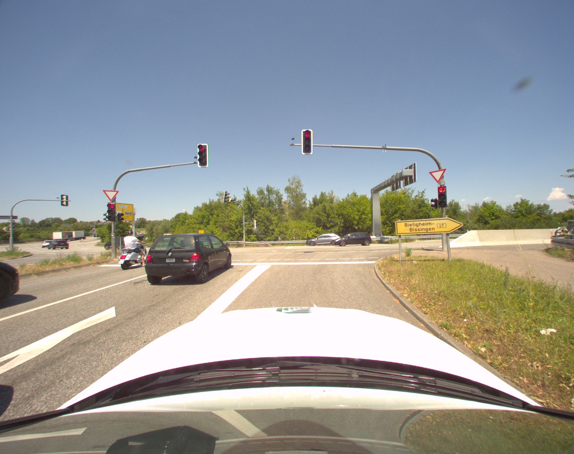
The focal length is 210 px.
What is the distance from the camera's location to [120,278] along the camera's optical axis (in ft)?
22.5

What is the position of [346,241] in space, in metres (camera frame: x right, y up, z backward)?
(5.84, -1.67, -22.66)

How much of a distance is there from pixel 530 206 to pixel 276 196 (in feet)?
306

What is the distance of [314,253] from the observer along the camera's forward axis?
44.7 feet

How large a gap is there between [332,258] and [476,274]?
21.4 ft

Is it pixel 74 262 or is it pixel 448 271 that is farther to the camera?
pixel 74 262

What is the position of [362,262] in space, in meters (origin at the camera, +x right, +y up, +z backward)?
(2.98, -1.52, -8.93)

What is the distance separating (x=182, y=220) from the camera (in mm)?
69826

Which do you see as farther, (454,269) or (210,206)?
(210,206)

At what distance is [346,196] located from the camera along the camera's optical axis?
34.5 meters

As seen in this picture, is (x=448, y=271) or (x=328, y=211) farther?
(x=328, y=211)

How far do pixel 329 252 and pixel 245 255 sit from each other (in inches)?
209

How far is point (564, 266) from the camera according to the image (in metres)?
6.09

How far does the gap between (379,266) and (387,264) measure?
45 cm

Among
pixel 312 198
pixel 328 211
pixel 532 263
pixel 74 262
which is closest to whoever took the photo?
pixel 532 263

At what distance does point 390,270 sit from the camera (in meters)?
6.59

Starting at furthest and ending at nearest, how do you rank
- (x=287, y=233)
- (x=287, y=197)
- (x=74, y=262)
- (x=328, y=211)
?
(x=287, y=197) → (x=287, y=233) → (x=328, y=211) → (x=74, y=262)

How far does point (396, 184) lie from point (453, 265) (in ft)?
76.5

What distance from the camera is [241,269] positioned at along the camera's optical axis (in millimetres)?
8042

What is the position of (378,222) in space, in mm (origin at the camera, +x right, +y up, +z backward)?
(13021, 417, -31885)

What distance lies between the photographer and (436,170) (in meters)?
11.9

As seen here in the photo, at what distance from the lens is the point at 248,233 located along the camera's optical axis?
123ft

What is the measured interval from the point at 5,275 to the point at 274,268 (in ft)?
21.4
